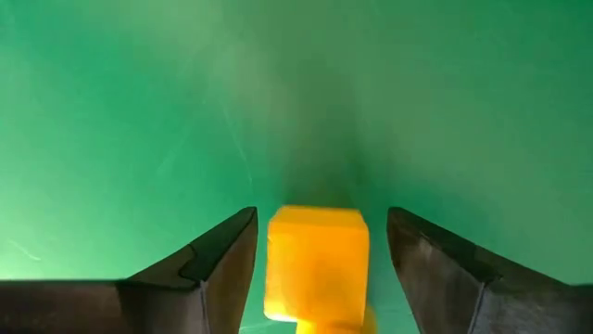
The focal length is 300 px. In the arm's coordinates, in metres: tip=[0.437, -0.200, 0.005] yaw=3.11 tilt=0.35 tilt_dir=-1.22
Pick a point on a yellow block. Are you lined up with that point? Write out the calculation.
Yellow block: pixel (316, 263)
Spot straight below the gripper: (326, 222)
Gap right in the picture ≈ -0.002 m
Gap up in the picture ≈ -0.006 m
Picture right, in the arm's axes = (cos(yaw), sin(yaw)) = (cos(3.11), sin(3.11)) = (-1.000, 0.032)
Picture up, in the arm's axes = (-sin(yaw), cos(yaw)) = (-0.032, -1.000)
Move = gap right × picture right + gap up × picture up = -0.002 × (-1.000, 0.032) + (-0.006) × (-0.032, -1.000) = (0.002, 0.006) m
New position = tip + move = (0.437, -0.200) + (0.002, 0.006) = (0.439, -0.194) m
Distance to move = √(0.002² + 0.006²) = 0.006 m
Lined up (within 0.02 m)? 0.006 < 0.02, so yes
